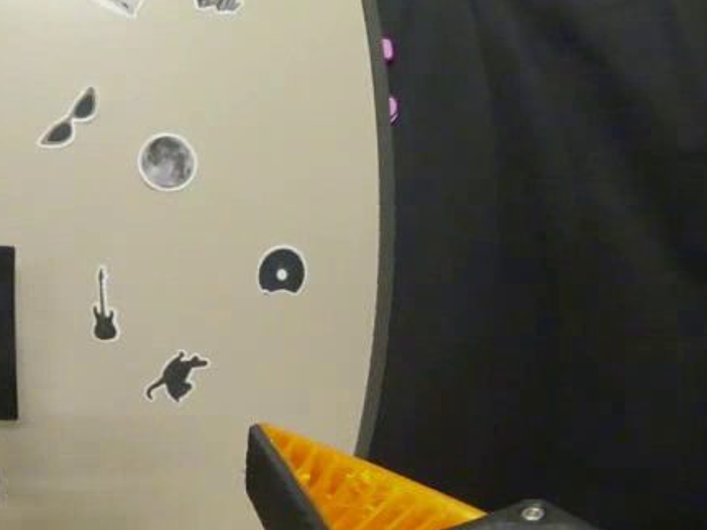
**Question:** What's nearer the camera in this picture, the surface at (22, 95) or the surface at (424, 245)? Tell me briefly.
**Answer:** That's the surface at (22, 95).

**Question:** What's nearer the camera in this picture, the surface at (540, 429) or the surface at (197, 328)? Tell me briefly.
**Answer:** That's the surface at (197, 328).

**Question:** please estimate depth for the surface at (273, 376)
Roughly is fine. Tell me briefly.
**Answer:** About 428 millimeters.

**Question:** how far is the surface at (273, 376) from the surface at (540, 429) in real life
Roughly is fine. Tell me briefly.
**Answer:** That's roughly 989 millimeters.

**Question:** Let me know the depth of the surface at (348, 201). Roughly is fine. Tell me briefly.
**Answer:** 450 millimeters from the camera.

**Question:** In this photo, does the surface at (282, 399) lie less than 960 millimeters from the point the shot was taken from?
**Answer:** Yes

